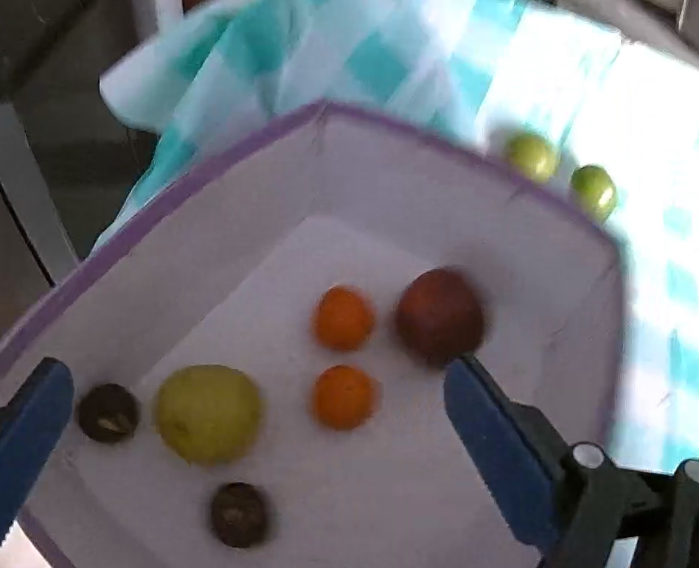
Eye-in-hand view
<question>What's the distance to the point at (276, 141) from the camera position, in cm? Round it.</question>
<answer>around 31 centimetres</answer>
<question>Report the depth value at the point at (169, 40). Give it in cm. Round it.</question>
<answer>around 29 centimetres</answer>
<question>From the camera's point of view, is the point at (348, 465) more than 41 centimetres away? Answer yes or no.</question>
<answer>no</answer>
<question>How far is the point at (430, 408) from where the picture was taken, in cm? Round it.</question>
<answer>around 32 centimetres</answer>
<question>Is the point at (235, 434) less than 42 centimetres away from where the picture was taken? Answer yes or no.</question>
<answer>yes</answer>
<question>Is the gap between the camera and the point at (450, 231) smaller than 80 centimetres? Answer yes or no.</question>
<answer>yes</answer>
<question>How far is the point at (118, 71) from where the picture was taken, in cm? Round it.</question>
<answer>around 31 centimetres</answer>
